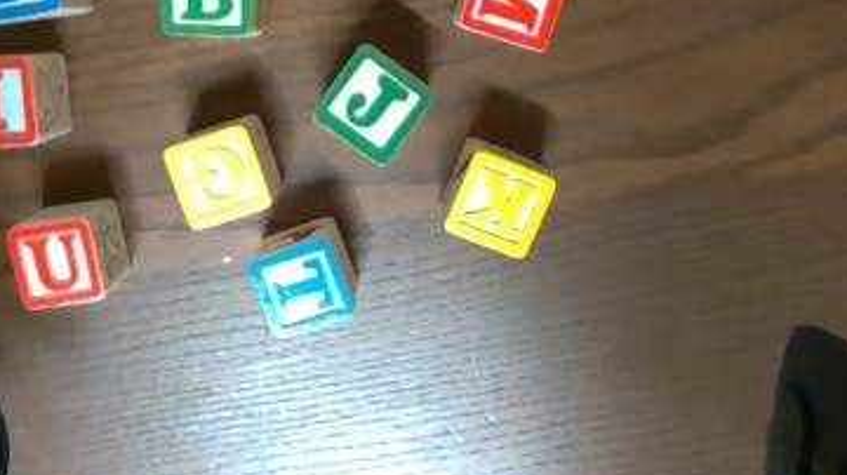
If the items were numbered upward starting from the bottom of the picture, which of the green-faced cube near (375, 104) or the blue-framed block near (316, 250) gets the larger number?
the green-faced cube

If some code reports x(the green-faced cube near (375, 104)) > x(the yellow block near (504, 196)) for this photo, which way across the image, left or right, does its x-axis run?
left

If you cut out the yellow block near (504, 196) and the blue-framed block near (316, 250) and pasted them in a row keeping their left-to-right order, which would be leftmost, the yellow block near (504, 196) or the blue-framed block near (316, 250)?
the blue-framed block

